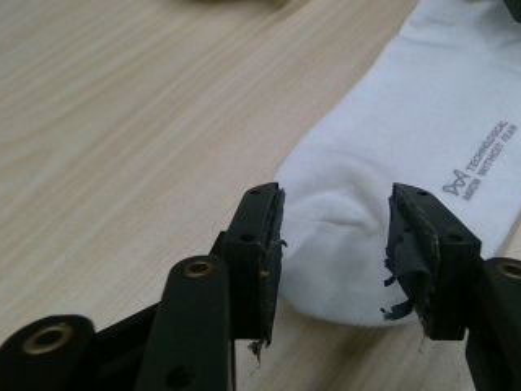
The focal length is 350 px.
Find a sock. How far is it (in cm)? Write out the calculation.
Position in the image: (443, 126)
Edge pixels: (358, 83), (519, 207)
Apparent size = √((519 − 358)² + (207 − 83)²) = 203 px
Actual size ≈ 8.1 cm
Depth = focal length × actual size / apparent size = 350 × 8.1 / 203 = 14.0 cm
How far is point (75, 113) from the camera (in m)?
0.162
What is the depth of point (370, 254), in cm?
10.2
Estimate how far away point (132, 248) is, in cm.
12.7
